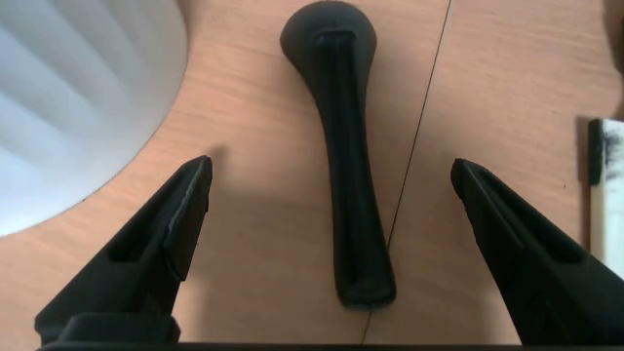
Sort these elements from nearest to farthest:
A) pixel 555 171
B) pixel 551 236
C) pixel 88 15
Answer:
pixel 551 236, pixel 88 15, pixel 555 171

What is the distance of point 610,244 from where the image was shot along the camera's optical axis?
0.447ft

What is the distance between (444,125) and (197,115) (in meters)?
0.131

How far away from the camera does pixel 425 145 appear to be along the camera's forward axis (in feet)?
0.544

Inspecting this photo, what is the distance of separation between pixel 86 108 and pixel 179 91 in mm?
58

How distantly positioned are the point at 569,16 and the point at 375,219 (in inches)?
6.64

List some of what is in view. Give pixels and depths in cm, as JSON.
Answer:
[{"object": "pale utensil", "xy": [608, 224], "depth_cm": 13.9}, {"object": "black utensil handle", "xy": [353, 224], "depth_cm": 13.6}]

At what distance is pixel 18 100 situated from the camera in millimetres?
102

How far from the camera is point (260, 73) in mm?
180

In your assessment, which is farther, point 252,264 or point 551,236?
point 252,264

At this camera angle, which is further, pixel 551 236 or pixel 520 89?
pixel 520 89

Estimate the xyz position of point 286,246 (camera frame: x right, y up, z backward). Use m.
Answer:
(-0.011, -0.033, -0.148)

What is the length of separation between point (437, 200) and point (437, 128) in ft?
0.127

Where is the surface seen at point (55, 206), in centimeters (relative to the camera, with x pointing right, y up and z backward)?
(-12.0, -1.5, -14.8)

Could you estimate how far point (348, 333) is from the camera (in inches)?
5.28

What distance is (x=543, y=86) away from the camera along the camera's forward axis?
170mm

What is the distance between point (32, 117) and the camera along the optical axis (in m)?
0.109

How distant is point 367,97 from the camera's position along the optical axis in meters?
0.175
